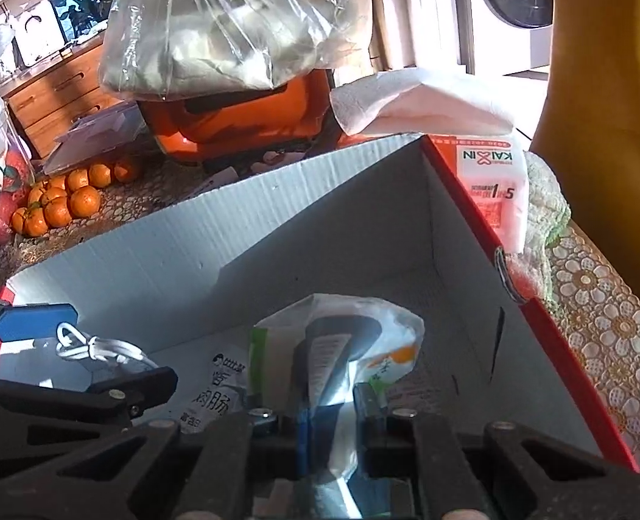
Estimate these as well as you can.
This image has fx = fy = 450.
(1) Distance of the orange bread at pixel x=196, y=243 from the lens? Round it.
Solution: I can't tell, because I don't see any orange bread.
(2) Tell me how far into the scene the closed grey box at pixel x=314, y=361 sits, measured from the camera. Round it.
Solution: I'd need a view that shows the closed grey box, and this one doesn't.
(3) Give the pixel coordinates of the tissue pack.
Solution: x=430, y=109
